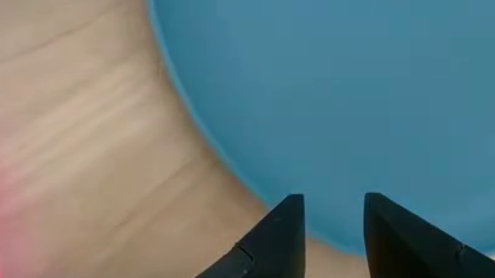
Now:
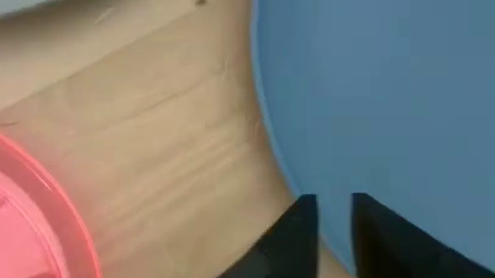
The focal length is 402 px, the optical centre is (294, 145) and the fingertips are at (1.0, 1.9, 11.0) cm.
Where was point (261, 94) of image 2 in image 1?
[160, 38]
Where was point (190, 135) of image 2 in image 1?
[88, 74]
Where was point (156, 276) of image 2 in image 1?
[61, 223]
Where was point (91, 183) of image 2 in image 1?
out of view
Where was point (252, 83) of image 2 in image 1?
[149, 23]
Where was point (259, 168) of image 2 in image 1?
[167, 108]
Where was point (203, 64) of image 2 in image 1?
out of view
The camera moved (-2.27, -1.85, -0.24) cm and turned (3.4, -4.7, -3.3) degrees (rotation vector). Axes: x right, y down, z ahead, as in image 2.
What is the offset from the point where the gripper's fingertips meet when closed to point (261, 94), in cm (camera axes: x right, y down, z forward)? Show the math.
Same point in image 1: (160, 38)
Lens distortion: small
With the camera's turn undone = (160, 38) rotated by (-3.4, 4.7, 3.3) degrees = (203, 59)
Disparity in x = 203 − 261 = -58 px
Pixels from centre = 203 − 294 = -91 px
Depth = (focal length × move right − pixels from centre × move ahead) / disparity = (402 × (-2.27) − (-91) × (-0.24)) / (-58) = (-912.54 − 21.84) / (-58) = -934.38 / (-58) = 16.1 cm
Right of the camera = (x − centre x) × depth / focal length = (261 − 294) × 16.1 / 402 = -1.3 cm
Down from the camera = (y − centre y) × depth / focal length = (94 − 145) × 16.1 / 402 = -2.0 cm
From the fingertips = (right, down, depth) − fingertips = (-1.3, -2.0, 16.1) − (1.0, 1.9, 11.0) = (-2.3, -3.9, 5.1) cm
Between the fingers? no
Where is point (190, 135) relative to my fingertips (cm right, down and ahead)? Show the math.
Same point in image 1: (88, 74)
Lens distortion: small
With the camera's turn undone = (88, 74) rotated by (-3.4, 4.7, 3.3) degrees = (133, 90)
Disparity in x = 133 − 190 = -57 px
Pixels from centre = 133 − 294 = -161 px
Depth = (focal length × move right − pixels from centre × move ahead) / disparity = (402 × (-2.27) − (-161) × (-0.24)) / (-57) = (-912.54 − 38.64) / (-57) = -951.18 / (-57) = 16.7 cm
Right of the camera = (x − centre x) × depth / focal length = (190 − 294) × 16.7 / 402 = -4.3 cm
Down from the camera = (y − centre y) × depth / focal length = (135 − 145) × 16.7 / 402 = -0.4 cm
From the fingertips = (right, down, depth) − fingertips = (-4.3, -0.4, 16.7) − (1.0, 1.9, 11.0) = (-5.3, -2.3, 5.7) cm
Between the fingers? no
